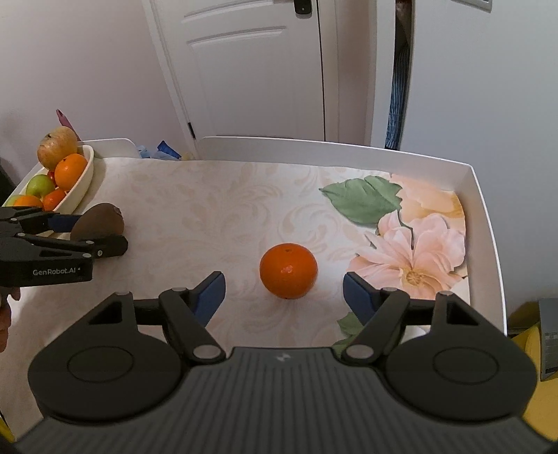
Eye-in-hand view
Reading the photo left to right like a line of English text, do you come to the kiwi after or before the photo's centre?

before

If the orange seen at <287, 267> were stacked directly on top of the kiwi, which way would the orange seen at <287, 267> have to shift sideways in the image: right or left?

left

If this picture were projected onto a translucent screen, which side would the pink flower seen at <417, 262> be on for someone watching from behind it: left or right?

left

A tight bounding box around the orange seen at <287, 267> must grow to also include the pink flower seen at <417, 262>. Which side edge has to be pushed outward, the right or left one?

right

